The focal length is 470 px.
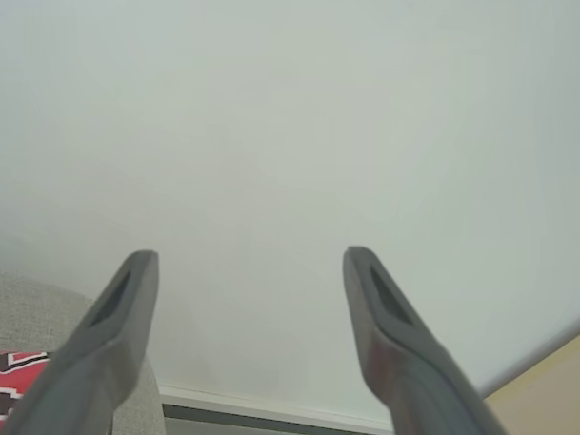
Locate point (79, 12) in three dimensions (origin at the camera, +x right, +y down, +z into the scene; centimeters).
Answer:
(-16.3, -15.8, 36.0)

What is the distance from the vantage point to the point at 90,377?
7.4 centimetres

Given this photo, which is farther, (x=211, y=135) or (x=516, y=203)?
(x=516, y=203)

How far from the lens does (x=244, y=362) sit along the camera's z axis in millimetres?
633

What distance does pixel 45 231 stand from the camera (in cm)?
45.0

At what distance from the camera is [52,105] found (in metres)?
0.390

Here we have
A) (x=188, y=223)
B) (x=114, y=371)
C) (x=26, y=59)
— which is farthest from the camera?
(x=188, y=223)

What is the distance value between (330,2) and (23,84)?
0.263 meters

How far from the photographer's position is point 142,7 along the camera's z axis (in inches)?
14.62

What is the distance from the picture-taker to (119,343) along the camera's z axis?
8.2 centimetres

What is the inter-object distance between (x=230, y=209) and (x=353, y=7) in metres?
0.223

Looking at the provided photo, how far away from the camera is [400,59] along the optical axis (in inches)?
17.60

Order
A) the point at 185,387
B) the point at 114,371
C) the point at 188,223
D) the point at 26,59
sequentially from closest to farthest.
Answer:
the point at 114,371, the point at 26,59, the point at 188,223, the point at 185,387

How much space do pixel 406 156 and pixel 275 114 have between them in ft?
0.502

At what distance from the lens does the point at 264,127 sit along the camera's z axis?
454 mm

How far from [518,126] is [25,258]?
0.541 metres

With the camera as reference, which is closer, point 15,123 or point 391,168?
point 15,123

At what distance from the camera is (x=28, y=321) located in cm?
32.4

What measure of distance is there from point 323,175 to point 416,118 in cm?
10.9

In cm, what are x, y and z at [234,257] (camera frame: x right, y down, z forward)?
(-6.5, 4.5, 53.1)

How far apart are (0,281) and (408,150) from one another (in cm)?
40.0

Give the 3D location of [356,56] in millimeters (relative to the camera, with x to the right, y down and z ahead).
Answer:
(59, -146, 437)

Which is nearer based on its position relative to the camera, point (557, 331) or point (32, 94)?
point (32, 94)
